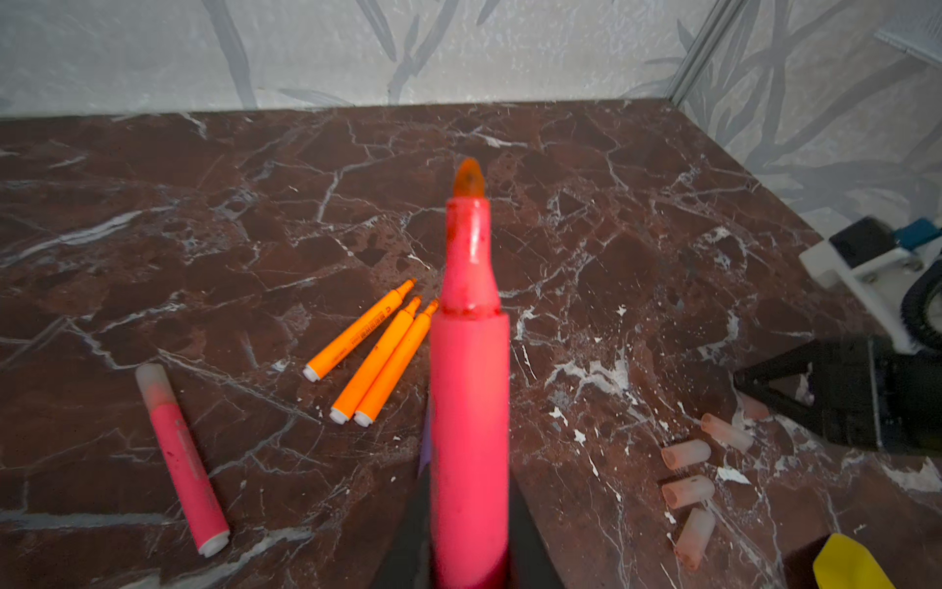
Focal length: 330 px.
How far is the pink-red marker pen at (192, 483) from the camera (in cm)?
22.1
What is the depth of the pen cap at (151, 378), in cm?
24.8
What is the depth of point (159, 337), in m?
0.264
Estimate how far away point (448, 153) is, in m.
0.456
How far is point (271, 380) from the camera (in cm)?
26.0
